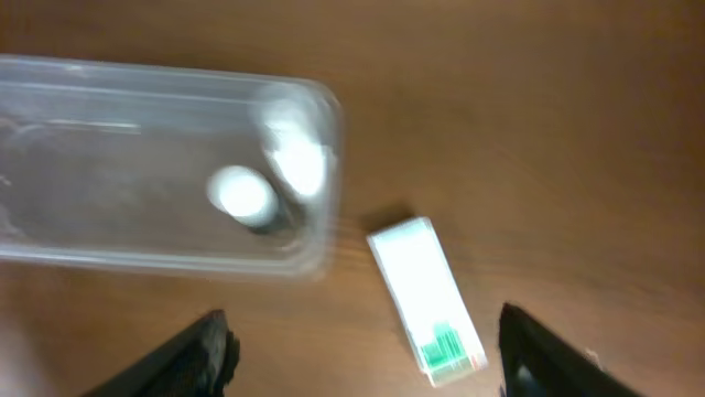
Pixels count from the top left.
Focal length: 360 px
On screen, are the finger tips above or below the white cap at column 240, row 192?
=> below
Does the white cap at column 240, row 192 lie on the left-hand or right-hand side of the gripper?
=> left
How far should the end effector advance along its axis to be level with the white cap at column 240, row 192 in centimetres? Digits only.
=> 13.1
